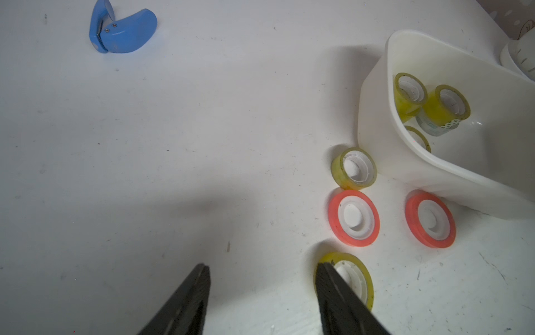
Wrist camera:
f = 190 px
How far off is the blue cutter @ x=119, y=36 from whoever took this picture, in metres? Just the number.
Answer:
0.192
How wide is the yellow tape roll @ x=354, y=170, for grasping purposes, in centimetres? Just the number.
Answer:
4.6
